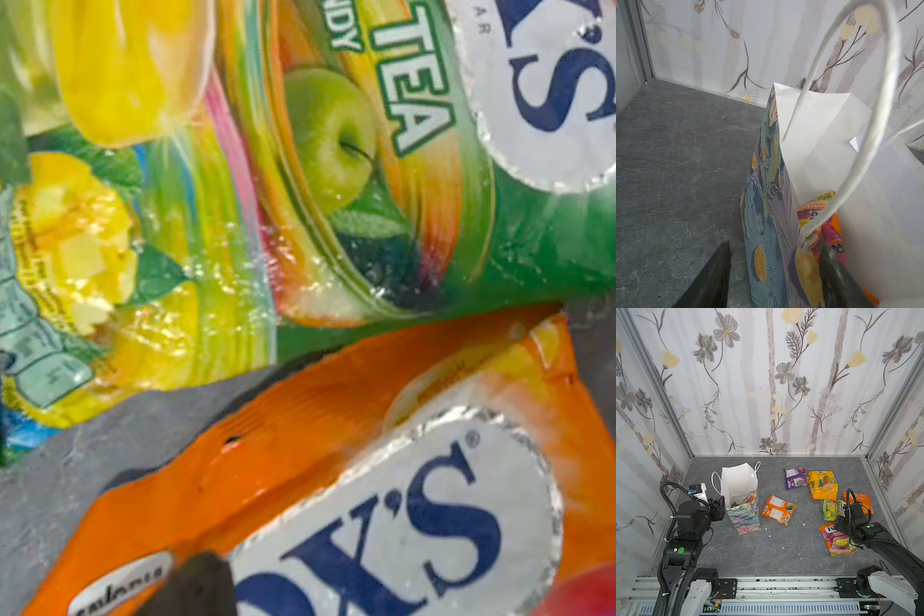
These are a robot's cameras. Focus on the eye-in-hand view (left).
Operator: For my depth test, please say which of the point at <262, 412> and the point at <445, 404> is the farther object.
Robot: the point at <262, 412>
Operator: What's the camera's distance to the point at <409, 506>, in mm? No need to be exact.
Robot: 128 mm
Operator: how far is it the point at <282, 60> to the point at <60, 241>
In mm, please. No need to be exact.
Robot: 49 mm
Operator: If I'm looking through this camera, how far away is the point at <13, 40>, in mm? No need to be exact.
Robot: 143 mm
Operator: How much distance separates the camera from the point at <282, 60>, in mm? No need to be exact.
Robot: 125 mm
Operator: The point at <547, 270> is how far from the camera, in mm? No need to be exact.
Robot: 120 mm
Operator: Could you estimate how far the point at <60, 241> is from the camera, in mm? No need to be exact.
Robot: 139 mm
